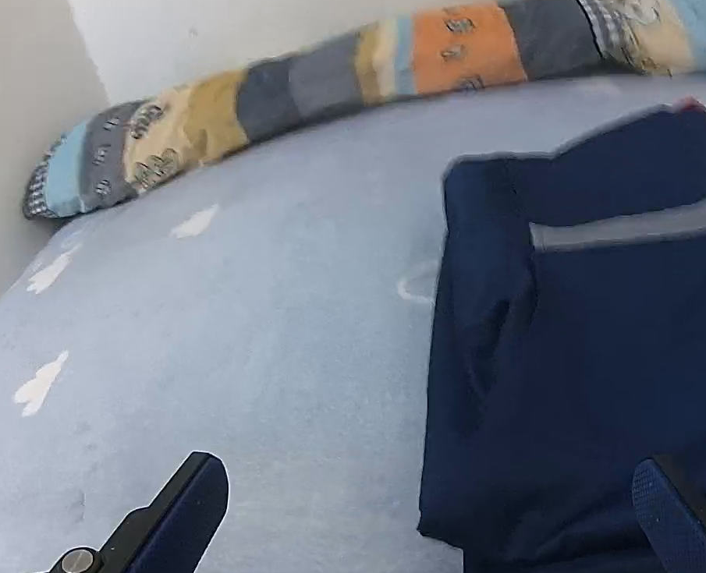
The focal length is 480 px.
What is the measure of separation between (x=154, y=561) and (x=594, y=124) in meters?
0.60

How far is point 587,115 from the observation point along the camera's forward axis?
0.54m

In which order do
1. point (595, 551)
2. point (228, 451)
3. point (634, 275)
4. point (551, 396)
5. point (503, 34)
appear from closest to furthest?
point (595, 551), point (551, 396), point (634, 275), point (228, 451), point (503, 34)

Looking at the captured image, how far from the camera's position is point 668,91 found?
0.54 meters

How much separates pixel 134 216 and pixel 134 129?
209 millimetres

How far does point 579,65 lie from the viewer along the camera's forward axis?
640 millimetres

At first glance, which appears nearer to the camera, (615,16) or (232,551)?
(232,551)

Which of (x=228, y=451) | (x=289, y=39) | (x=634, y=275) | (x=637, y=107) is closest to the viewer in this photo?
(x=634, y=275)

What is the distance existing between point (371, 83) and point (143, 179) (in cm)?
48.9

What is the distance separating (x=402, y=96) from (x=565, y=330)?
645 mm

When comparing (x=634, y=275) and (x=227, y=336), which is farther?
(x=227, y=336)

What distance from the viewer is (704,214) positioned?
23.6 cm

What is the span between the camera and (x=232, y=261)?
0.51 m

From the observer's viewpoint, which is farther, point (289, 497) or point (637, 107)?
point (637, 107)

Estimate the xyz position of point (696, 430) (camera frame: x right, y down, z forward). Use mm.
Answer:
(140, 59, 156)

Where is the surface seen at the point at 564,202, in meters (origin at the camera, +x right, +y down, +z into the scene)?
(0.140, -0.059, 0.298)

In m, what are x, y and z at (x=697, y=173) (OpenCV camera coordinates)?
(0.236, -0.085, 0.267)

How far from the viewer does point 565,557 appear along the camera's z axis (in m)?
0.16

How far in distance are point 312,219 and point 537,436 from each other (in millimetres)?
383

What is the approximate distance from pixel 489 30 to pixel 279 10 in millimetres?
743

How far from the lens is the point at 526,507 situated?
0.17m

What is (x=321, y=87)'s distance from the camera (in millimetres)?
762

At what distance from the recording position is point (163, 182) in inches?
35.86
